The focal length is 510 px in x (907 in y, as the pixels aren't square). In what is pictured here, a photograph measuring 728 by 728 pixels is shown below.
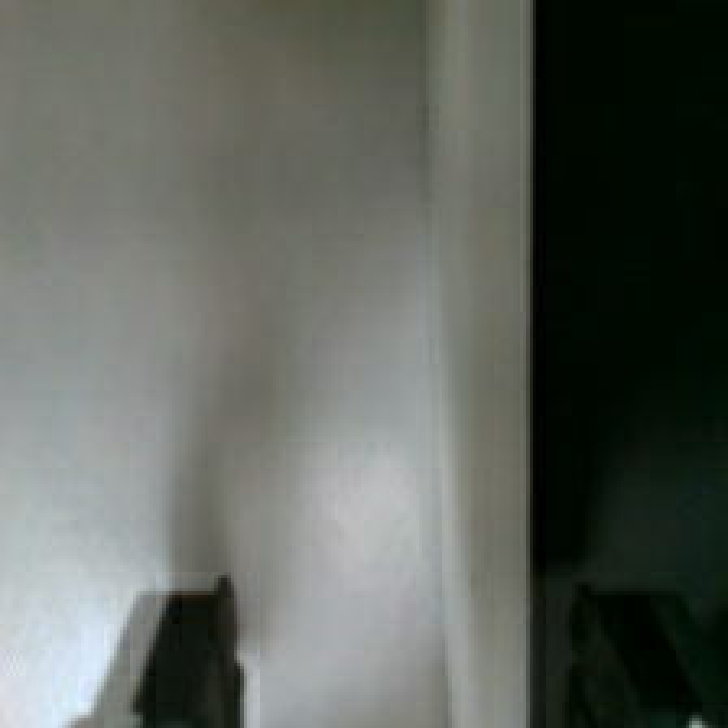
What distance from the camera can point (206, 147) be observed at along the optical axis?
7.0 centimetres

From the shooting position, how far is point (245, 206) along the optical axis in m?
0.072

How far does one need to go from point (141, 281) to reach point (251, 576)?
0.100 ft

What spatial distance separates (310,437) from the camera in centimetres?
7.9

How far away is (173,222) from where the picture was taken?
0.072 meters

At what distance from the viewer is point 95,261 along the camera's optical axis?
2.85 inches

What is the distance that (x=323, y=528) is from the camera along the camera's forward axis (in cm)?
8.1

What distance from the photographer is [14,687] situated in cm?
9.4

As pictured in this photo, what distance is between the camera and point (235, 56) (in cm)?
7.0

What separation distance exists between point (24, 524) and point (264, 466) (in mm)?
38

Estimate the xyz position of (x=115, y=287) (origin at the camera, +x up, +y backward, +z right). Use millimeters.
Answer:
(6, -73, -36)

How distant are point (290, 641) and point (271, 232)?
0.124ft

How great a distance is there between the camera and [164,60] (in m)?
0.068

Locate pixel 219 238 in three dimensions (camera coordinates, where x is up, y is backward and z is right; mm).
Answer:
(10, -73, -21)

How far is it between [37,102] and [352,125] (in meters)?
0.042

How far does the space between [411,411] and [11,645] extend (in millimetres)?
75

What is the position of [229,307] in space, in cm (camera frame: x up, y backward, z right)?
(0.4, -7.5, -2.0)
